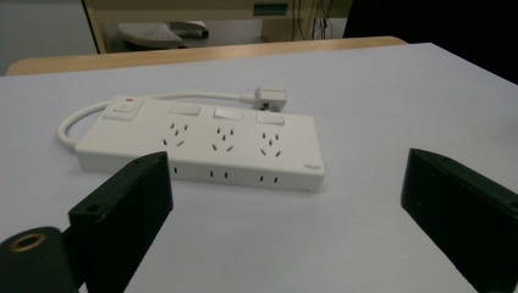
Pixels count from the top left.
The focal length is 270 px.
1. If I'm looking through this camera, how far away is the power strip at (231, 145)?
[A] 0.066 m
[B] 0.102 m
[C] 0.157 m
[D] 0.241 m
D
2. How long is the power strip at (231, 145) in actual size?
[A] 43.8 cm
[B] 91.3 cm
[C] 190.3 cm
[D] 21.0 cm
D
